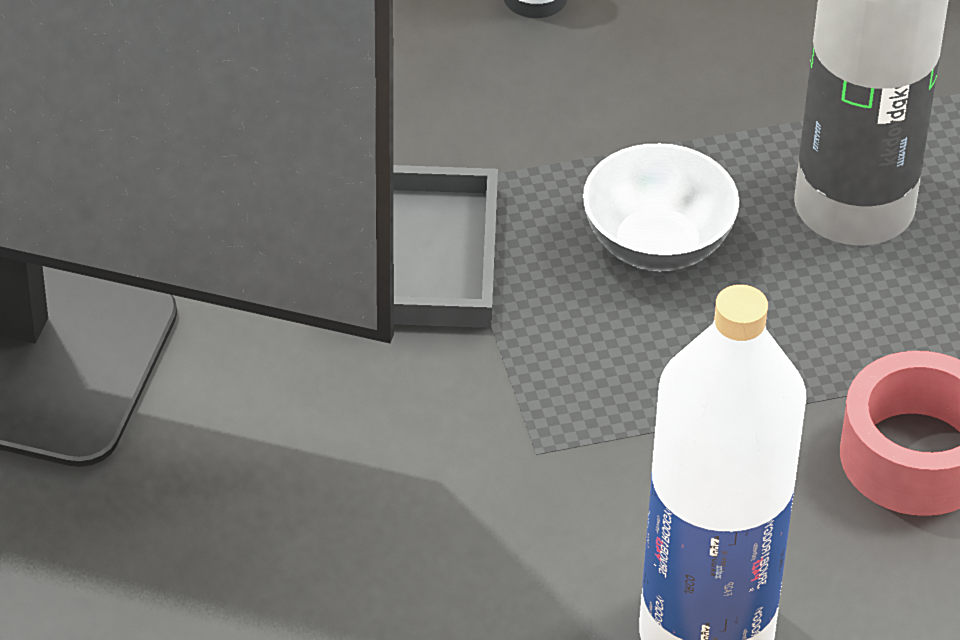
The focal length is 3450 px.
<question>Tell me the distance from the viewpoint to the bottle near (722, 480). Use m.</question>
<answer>2.06 metres</answer>
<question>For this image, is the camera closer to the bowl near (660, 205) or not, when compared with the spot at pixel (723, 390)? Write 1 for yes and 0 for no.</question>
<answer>0</answer>
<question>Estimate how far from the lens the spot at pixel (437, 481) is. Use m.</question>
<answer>2.32 metres</answer>
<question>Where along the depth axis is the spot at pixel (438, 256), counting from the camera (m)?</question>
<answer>2.45 metres</answer>
